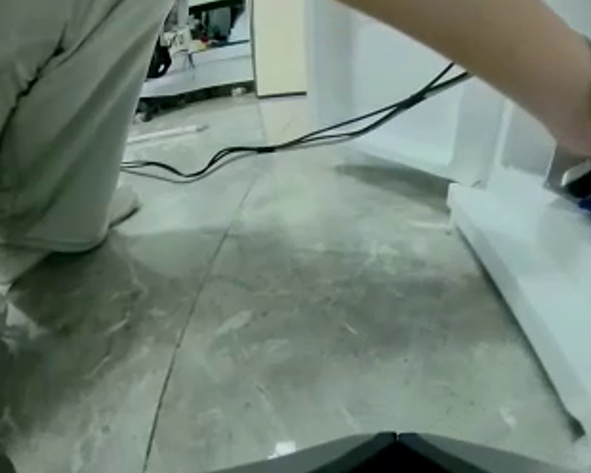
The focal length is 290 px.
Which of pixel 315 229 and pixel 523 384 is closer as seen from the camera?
pixel 523 384

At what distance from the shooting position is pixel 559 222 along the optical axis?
0.162 metres

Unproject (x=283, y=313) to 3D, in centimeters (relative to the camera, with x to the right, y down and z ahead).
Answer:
(-1.2, 6.3, 23.9)

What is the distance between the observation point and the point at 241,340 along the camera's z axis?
223mm

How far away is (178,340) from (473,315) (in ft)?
0.810

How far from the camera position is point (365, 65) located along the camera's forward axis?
15.93 inches

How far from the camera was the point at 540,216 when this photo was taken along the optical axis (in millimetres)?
183

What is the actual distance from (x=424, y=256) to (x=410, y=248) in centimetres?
1.9

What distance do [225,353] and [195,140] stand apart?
875 mm

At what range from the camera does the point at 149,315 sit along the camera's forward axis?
26.9 centimetres

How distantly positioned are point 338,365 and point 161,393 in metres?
0.133

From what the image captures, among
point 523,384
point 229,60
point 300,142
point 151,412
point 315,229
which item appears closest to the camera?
point 523,384

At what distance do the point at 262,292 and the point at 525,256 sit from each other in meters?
0.225

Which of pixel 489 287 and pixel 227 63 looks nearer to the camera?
pixel 489 287

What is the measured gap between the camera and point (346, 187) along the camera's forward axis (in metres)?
0.437

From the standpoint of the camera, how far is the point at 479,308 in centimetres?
19.9

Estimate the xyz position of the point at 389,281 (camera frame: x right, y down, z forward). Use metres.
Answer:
(0.084, 0.039, 0.248)

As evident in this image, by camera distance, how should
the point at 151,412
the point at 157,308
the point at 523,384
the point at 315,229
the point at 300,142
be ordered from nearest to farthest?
the point at 523,384, the point at 151,412, the point at 157,308, the point at 315,229, the point at 300,142

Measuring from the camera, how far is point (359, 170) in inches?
19.50

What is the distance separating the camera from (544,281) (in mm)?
144

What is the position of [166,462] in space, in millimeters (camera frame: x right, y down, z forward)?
(-91, 132, 149)

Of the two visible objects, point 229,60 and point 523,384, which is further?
point 229,60

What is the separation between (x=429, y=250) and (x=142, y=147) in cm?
109.6
